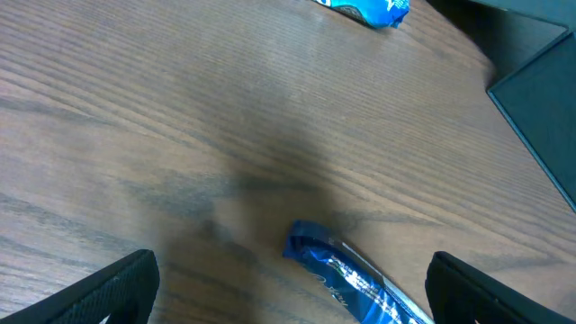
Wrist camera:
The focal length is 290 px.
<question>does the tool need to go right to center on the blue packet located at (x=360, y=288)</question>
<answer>yes</answer>
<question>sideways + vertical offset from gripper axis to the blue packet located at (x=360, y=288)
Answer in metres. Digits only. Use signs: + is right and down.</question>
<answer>[0.042, 0.071]</answer>
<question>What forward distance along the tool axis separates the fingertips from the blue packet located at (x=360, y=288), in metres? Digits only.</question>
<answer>0.051</answer>
